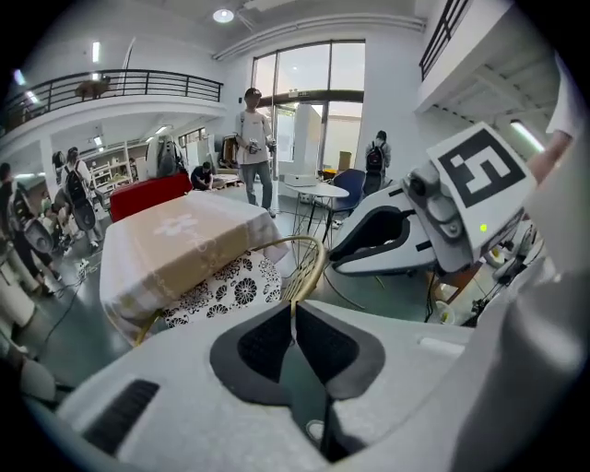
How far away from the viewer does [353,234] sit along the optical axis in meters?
0.15

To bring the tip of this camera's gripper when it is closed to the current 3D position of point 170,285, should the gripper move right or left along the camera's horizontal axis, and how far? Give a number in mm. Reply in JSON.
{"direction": "left", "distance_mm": 347}

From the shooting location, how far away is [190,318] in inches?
12.58

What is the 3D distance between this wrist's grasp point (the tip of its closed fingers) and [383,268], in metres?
0.08

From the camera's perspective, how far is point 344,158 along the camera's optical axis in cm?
297.9

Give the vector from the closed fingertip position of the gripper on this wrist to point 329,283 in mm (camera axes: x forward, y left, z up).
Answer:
(999, -281, -370)

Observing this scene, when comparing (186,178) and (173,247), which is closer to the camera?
(173,247)

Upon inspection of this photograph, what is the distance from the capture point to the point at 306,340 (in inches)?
3.35

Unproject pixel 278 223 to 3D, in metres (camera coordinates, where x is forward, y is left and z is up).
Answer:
(1.945, 0.228, 0.134)

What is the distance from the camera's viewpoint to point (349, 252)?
0.16m

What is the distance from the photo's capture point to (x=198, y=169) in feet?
9.79

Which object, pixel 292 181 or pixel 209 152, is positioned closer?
pixel 292 181

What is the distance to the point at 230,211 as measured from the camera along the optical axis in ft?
1.83

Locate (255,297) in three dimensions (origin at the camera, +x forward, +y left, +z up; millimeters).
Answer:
(425, 129, -212)

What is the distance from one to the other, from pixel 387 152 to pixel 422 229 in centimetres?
283.3

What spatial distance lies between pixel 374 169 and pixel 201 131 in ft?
18.34

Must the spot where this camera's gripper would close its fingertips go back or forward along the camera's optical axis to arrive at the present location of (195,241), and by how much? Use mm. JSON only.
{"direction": "forward", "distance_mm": 255}

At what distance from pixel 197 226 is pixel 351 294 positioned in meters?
1.12

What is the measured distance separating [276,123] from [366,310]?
14.942 ft

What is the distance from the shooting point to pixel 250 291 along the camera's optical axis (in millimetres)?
448

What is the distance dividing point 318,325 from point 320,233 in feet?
5.62

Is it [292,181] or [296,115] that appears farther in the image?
[296,115]

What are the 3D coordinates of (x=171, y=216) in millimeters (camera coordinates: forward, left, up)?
(501, 556, 76)

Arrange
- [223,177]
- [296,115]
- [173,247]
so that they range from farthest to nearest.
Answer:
1. [223,177]
2. [296,115]
3. [173,247]

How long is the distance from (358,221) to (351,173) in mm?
1665

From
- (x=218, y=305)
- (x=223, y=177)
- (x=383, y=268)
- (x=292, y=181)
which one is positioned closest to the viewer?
(x=383, y=268)

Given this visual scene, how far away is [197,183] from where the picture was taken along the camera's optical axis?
118.87 inches
